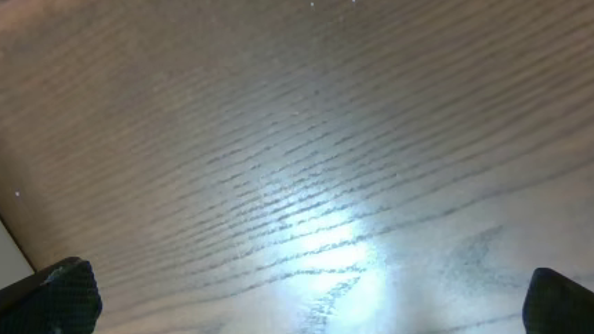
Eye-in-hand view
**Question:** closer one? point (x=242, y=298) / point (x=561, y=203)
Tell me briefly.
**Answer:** Point (x=561, y=203), by the look of it.

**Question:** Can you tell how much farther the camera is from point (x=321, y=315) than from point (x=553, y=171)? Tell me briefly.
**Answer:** Looks like 4.6 centimeters.

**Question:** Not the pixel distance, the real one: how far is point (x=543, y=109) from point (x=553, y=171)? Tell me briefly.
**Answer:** I get 3.1 centimeters.

